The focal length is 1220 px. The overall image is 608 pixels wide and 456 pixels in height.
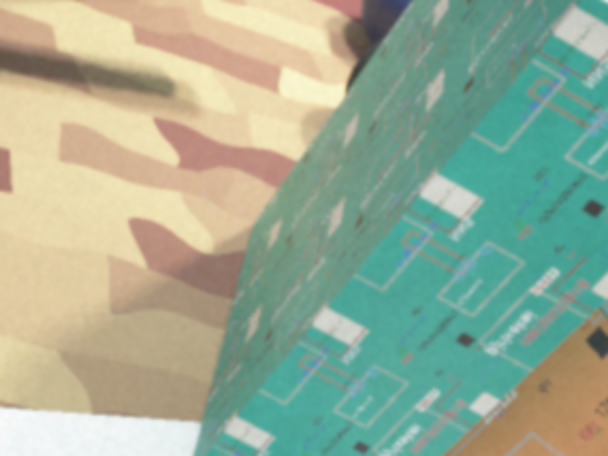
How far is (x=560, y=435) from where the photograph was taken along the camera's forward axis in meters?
0.450

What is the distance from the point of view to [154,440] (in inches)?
16.81

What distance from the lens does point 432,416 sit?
39.3cm

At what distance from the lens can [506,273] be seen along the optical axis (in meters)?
0.358
